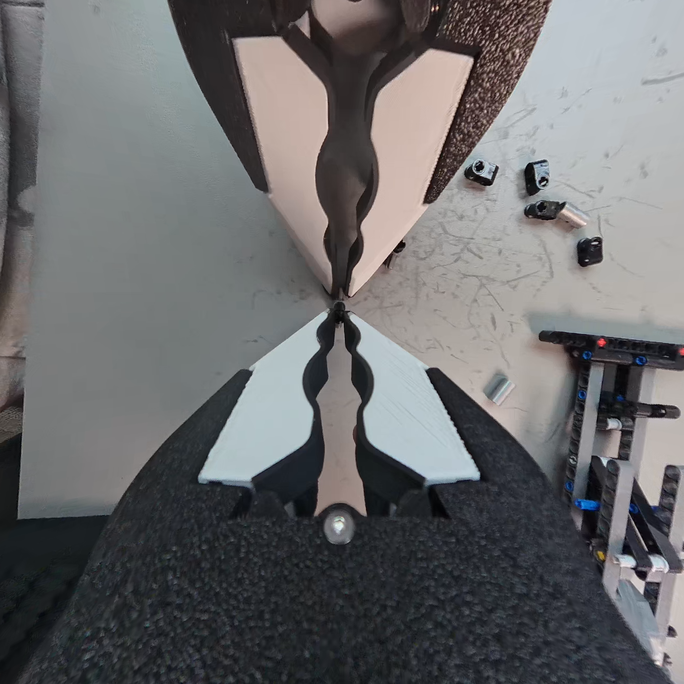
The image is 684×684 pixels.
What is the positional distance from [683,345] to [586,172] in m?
0.111

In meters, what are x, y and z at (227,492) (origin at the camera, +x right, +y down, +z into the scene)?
(-0.024, 0.032, 0.061)

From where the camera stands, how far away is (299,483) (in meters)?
0.071

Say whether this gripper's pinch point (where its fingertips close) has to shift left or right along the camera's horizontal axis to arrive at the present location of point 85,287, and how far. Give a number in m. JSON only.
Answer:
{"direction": "left", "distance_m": 0.142}

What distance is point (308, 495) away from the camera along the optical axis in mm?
185

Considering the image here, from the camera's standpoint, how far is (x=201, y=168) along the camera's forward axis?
0.151m

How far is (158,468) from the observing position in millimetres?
65

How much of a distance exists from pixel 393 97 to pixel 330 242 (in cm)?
5.9

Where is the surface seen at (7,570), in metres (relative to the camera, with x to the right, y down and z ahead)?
(-0.193, 0.132, 0.166)

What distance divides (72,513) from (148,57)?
0.264 meters

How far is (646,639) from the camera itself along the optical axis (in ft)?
0.478

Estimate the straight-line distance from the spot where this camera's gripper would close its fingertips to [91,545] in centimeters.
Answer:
20.3

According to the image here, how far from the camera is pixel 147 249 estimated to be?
0.515 feet

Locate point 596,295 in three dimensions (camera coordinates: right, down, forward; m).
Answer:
(0.150, -0.028, 0.169)

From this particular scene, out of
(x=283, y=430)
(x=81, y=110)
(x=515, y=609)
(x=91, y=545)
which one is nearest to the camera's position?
(x=515, y=609)

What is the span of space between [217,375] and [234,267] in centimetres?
6.4

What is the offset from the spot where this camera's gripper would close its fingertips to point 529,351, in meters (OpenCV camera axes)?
(0.114, 0.020, 0.022)

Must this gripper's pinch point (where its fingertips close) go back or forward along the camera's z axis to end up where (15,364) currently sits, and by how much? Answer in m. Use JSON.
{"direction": "forward", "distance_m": 0.022}

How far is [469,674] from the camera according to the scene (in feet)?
0.122

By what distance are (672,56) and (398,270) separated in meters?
0.175

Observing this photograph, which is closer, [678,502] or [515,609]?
[515,609]

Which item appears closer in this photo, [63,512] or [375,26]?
[375,26]

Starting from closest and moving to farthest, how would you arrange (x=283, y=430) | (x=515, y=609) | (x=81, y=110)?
(x=515, y=609)
(x=283, y=430)
(x=81, y=110)

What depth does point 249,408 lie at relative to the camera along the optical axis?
0.081 metres

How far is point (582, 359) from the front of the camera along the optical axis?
0.166 metres

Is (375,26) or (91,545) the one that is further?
(91,545)

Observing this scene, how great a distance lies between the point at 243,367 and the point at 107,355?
78 mm
